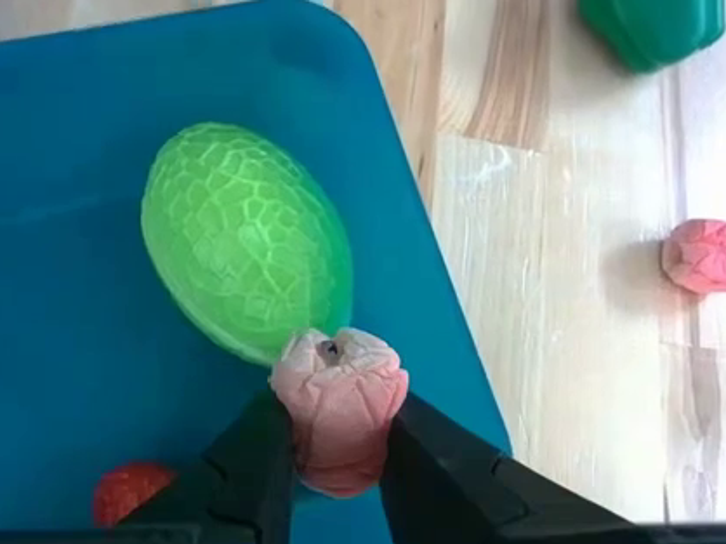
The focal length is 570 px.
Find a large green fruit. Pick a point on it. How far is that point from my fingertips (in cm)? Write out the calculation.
Where the fingertips would meet: pixel (345, 408), depth ≈ 10.9 cm
Large green fruit: pixel (245, 235), depth ≈ 13.4 cm
Ahead = object depth − fingertip depth = 13.4 − 10.9 = 2.5 cm
Right of the fingertips ≈ -2.1 cm
Down from the fingertips ≈ -3.7 cm
Total distance = √(ahead² + right² + down²) = √(2.5² + (-2.1)² + (-3.7)²) = 4.9 cm
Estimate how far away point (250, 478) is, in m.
0.068
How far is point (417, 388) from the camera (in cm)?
13.6
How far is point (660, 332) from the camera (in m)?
0.199
